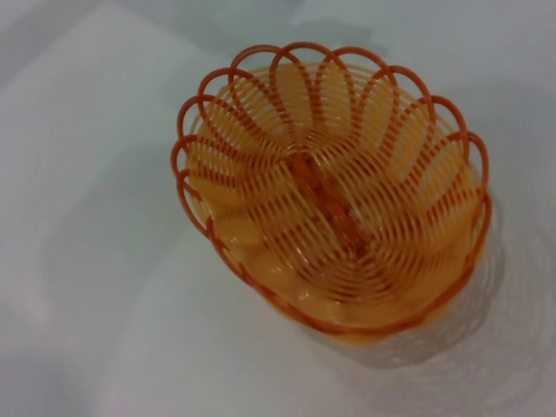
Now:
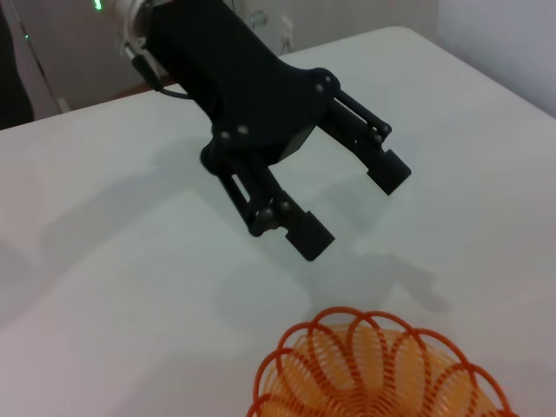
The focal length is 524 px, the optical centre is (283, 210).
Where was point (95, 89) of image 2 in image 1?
out of view
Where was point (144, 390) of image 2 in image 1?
[86, 187]
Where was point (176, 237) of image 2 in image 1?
[95, 55]
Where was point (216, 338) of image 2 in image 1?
[151, 132]
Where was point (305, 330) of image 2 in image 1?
[225, 77]
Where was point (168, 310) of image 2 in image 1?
[98, 119]
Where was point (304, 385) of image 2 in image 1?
[234, 132]
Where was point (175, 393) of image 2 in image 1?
[117, 183]
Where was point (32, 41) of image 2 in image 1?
out of view
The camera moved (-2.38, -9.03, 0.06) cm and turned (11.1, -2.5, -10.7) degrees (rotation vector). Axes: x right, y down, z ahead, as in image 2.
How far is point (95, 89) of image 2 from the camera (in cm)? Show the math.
In image 1: out of view, so can't triangulate
Estimated depth ~ 185.7 cm
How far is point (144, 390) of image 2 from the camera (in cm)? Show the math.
In image 1: (86, 187)
Lens distortion: small
Corrected for the turn = (86, 187) rotated by (-11.1, 2.5, 10.7) degrees = (109, 254)
Parallax in y = 254 - 390 = -136 px
Pixels from centre = 254 - 210 = 44 px
Depth = (focal length * move down - pixels from centre * move ahead) / parallax = (524 * (-9.03) - 44 * 0.06) / (-136) = (-4731.72 - 2.64) / (-136) = -4734.36 / (-136) = 34.8 cm
